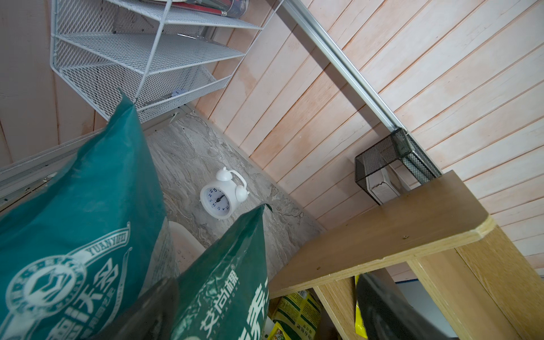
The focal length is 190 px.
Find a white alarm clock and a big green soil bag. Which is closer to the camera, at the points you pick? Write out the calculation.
White alarm clock: at (223, 195), depth ≈ 41.9 cm
Big green soil bag: at (85, 242), depth ≈ 9.1 cm
Comparison: 9.1 < 41.9
Closer to the camera: big green soil bag
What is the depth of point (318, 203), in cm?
68.1
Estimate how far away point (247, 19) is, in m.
0.471
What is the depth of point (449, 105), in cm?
45.6
